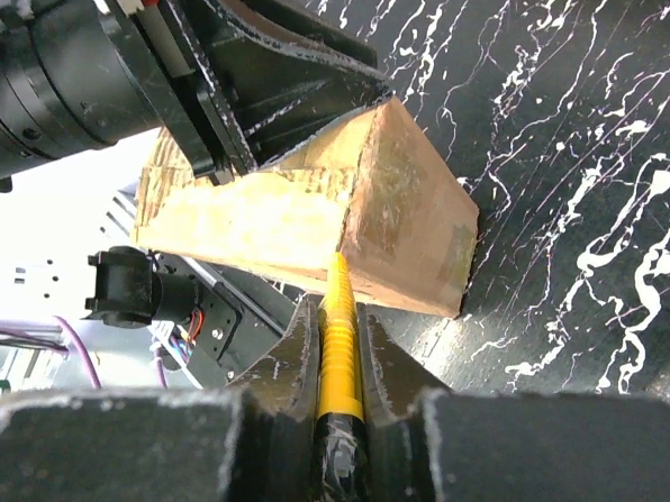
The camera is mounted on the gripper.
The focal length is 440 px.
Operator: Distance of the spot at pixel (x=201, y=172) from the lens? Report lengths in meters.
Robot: 0.198
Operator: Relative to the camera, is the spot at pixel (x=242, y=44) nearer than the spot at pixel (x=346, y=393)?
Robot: Nope
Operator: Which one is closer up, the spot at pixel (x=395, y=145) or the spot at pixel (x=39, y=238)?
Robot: spot at pixel (x=395, y=145)
